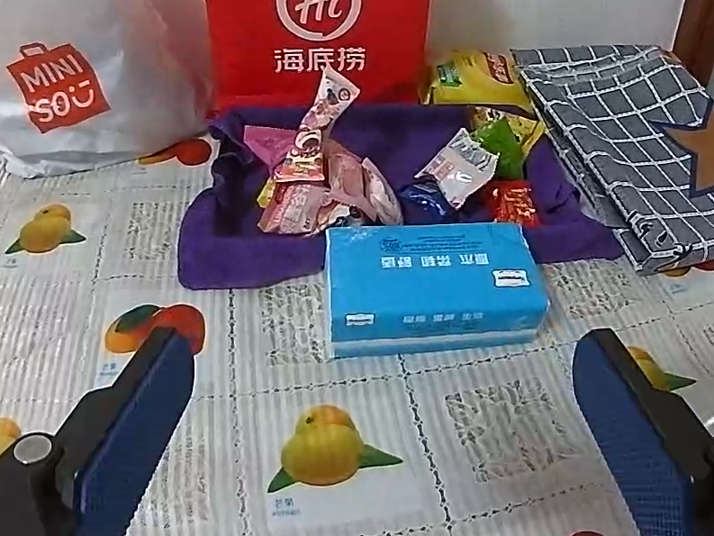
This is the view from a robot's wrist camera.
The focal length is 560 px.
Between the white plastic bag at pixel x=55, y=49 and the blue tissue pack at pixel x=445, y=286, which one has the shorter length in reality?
The blue tissue pack
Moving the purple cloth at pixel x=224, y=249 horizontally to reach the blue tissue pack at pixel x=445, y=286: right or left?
Right
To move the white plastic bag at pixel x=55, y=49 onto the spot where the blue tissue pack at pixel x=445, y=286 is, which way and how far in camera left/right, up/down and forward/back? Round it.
Right 0.35 meters, down 0.20 meters, back 0.06 meters
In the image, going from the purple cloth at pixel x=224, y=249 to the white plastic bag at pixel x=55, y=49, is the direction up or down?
Up
